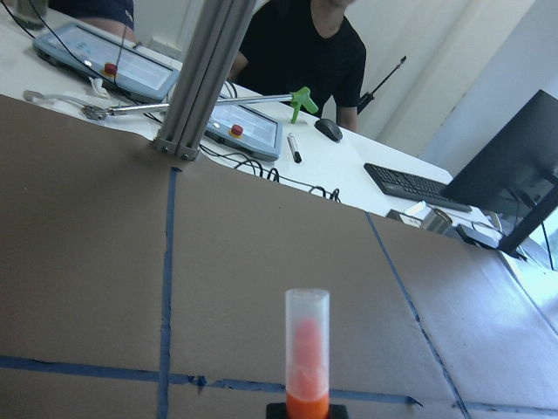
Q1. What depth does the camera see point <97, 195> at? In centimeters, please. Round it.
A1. About 52 cm

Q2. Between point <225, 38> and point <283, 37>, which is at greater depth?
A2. Point <283, 37>

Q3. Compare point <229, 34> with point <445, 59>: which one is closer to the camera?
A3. Point <229, 34>

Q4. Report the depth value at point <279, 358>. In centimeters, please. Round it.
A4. About 46 cm

